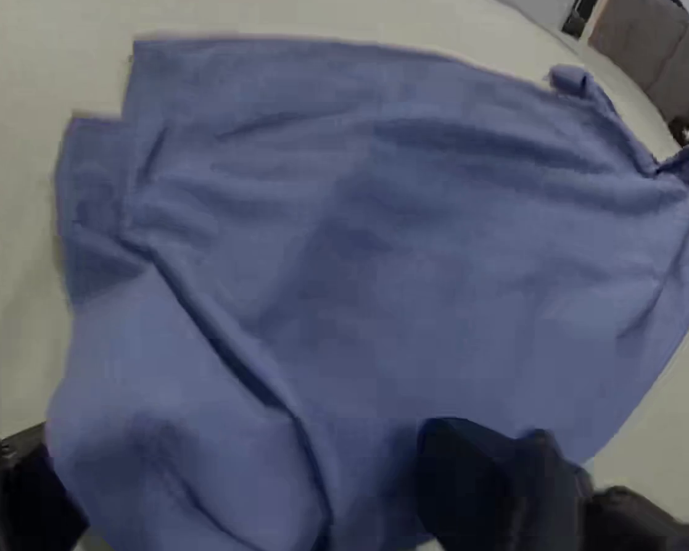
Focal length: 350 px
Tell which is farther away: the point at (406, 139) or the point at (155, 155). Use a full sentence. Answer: Ranking the point at (406, 139) and the point at (155, 155) by depth, the farther comes out as the point at (406, 139).
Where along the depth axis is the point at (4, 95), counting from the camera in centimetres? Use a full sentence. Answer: The estimated depth of the point at (4, 95) from the camera is 13.2 centimeters.
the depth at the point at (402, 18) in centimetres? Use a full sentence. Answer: Looking through the camera, the point at (402, 18) is about 33.3 centimeters away.
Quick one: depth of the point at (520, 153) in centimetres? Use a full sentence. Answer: Measured from the camera, the point at (520, 153) is 24.5 centimeters away.
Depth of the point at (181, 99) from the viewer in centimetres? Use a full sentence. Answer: The camera is separated from the point at (181, 99) by 16.2 centimeters.
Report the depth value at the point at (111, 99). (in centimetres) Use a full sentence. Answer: The depth at the point at (111, 99) is 15.0 centimeters.
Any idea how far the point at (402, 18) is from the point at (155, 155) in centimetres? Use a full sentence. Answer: The real-world distance between the point at (402, 18) and the point at (155, 155) is approximately 34.6 centimeters.
